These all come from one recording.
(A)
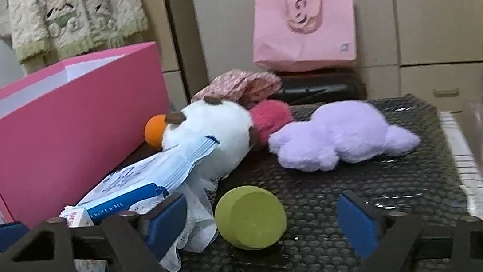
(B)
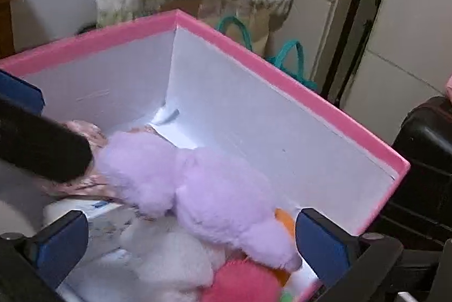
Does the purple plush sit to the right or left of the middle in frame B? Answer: left
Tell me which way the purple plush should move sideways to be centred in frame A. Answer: left
